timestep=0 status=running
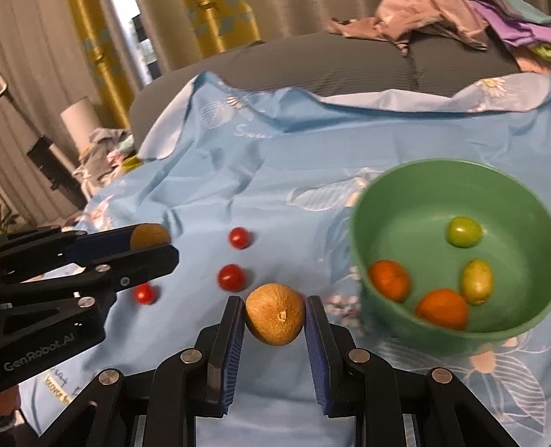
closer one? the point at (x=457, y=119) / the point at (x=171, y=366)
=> The point at (x=171, y=366)
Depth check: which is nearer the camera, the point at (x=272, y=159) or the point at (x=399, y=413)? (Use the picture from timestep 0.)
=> The point at (x=399, y=413)
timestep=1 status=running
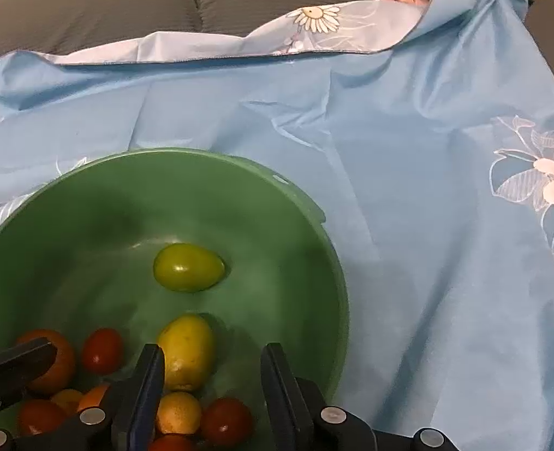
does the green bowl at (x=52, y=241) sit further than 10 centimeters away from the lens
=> Yes
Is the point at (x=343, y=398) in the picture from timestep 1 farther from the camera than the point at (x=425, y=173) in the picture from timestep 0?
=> No
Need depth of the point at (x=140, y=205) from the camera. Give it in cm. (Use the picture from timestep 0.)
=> 48.6 centimeters
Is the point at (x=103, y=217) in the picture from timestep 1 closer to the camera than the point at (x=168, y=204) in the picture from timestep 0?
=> Yes
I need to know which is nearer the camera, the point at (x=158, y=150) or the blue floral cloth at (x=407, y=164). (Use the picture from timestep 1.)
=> The point at (x=158, y=150)
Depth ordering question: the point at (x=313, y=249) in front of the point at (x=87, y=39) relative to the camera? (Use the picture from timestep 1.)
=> Yes
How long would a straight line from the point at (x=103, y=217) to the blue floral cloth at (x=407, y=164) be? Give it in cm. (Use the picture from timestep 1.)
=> 31.0 centimeters
